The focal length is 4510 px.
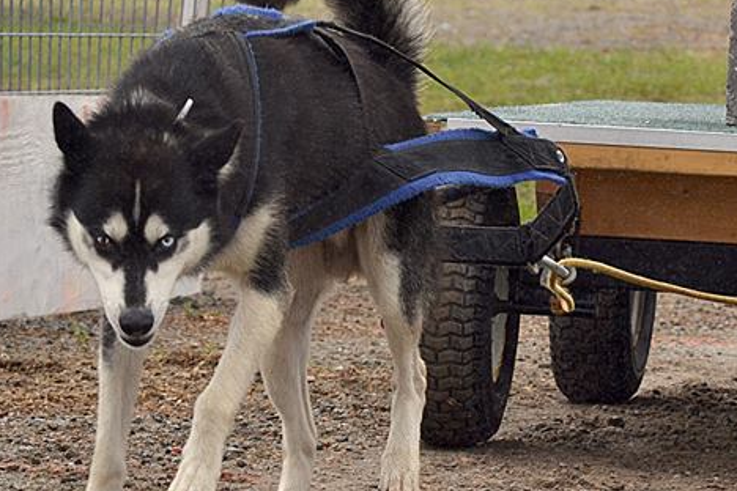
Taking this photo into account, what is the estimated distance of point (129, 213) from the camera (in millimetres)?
8358

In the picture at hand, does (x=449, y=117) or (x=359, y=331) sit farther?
(x=359, y=331)

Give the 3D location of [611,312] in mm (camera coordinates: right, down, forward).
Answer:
(674, 185, 12477)

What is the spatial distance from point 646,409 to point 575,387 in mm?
213

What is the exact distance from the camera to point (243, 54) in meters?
9.18

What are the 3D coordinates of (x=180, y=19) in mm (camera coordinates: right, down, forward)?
(-676, -811, 16171)

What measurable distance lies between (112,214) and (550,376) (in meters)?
5.88

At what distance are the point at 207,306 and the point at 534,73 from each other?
10.7 metres

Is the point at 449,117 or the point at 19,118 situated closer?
the point at 449,117

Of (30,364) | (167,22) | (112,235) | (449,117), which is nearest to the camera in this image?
(112,235)

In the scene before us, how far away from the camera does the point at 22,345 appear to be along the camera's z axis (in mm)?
14335

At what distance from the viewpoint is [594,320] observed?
12.6 m

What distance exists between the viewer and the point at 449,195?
10632 millimetres

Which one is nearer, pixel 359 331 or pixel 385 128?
pixel 385 128

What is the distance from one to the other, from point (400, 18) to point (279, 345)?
1.03 metres

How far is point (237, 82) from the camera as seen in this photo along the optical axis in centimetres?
903

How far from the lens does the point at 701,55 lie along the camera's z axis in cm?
2929

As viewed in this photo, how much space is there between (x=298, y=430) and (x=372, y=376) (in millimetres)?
3992

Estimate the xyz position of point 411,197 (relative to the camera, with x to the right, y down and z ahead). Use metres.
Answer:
(0.09, -0.10, 9.53)

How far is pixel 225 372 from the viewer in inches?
343

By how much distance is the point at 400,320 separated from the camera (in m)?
9.67

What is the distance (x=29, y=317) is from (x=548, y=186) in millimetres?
4517

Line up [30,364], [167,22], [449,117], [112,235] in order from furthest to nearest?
[167,22], [30,364], [449,117], [112,235]
